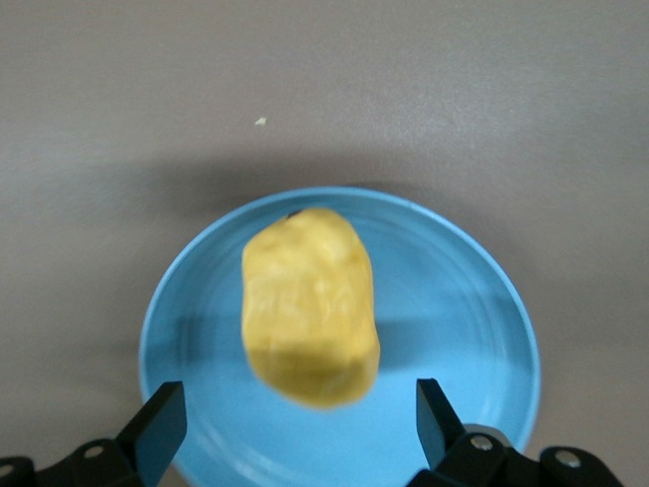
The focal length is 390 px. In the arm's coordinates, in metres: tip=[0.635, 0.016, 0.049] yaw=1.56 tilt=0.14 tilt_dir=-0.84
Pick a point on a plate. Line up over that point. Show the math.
Plate: pixel (453, 325)
Going straight down, the gripper lands at: (304, 374)
Gap right in the picture ≈ 0.072 m
Gap up in the picture ≈ 0.009 m
Picture right, in the arm's axes = (cos(yaw), sin(yaw)) = (cos(1.56), sin(1.56)) = (0.011, 1.000)
Picture up, in the arm's axes = (-sin(yaw), cos(yaw)) = (-1.000, 0.011)
Move = gap right × picture right + gap up × picture up = 0.072 × (0.011, 1.000) + 0.009 × (-1.000, 0.011) = (-0.008, 0.072) m
Goal = tip + move = (0.635, 0.016) + (-0.008, 0.072) = (0.627, 0.088) m
Distance to move = √((-0.008)² + 0.072²) = 0.072 m
Already lined up (within 0.02 m)? 0.072 ≥ 0.02, so no
